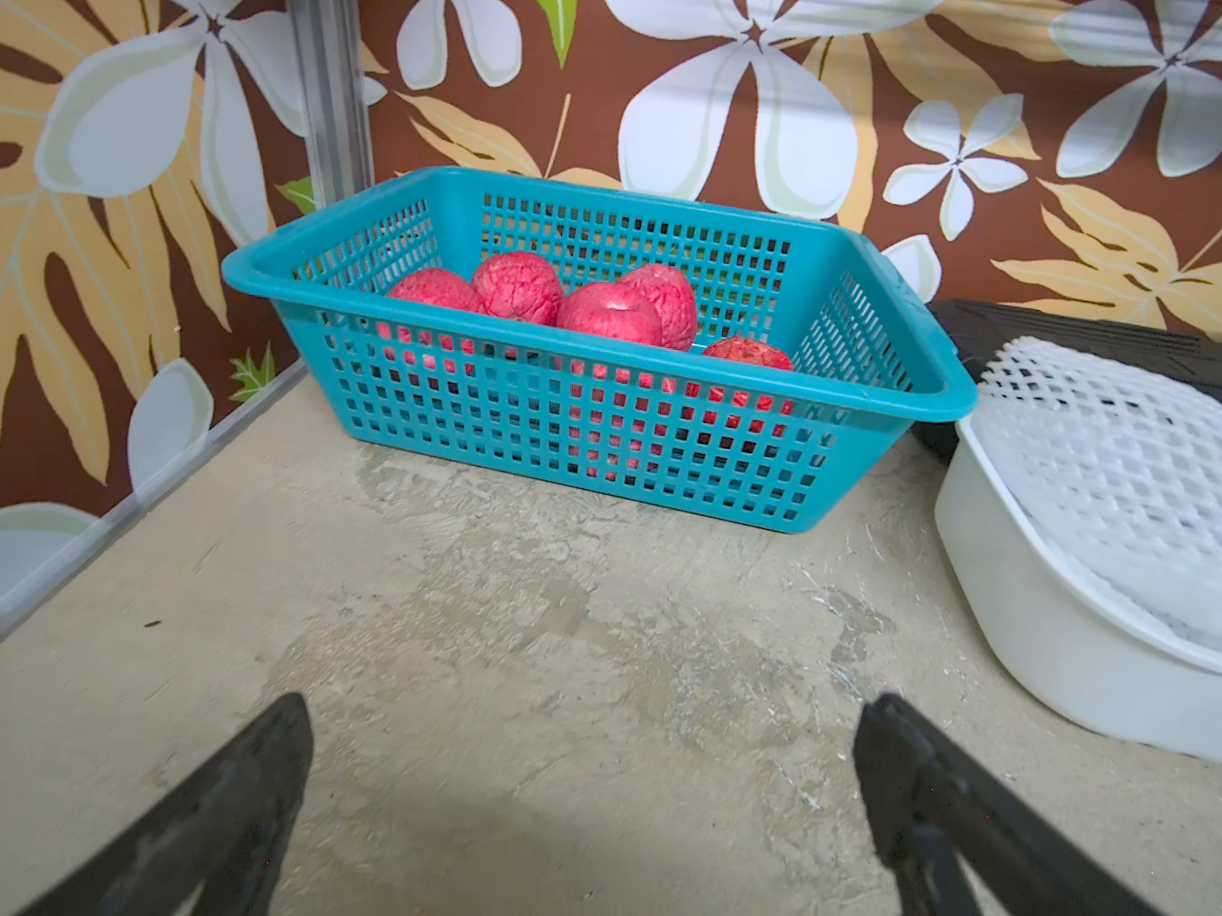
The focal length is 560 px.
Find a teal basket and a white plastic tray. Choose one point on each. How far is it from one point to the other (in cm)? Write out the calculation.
Teal basket: at (744, 444), depth ≈ 27.5 cm
White plastic tray: at (1142, 685), depth ≈ 20.1 cm
Difference in the image plane ≈ 14.6 cm
Depth difference = 27.5 - 20.1 = 7.4 cm
Straight-line distance = sqrt(difference in the image plane^2 + depth difference^2) = sqrt(14.6^2 + 7.4^2) = 16.4 cm
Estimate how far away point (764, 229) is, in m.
0.433
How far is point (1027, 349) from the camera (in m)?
0.280
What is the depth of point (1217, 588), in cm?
20.9
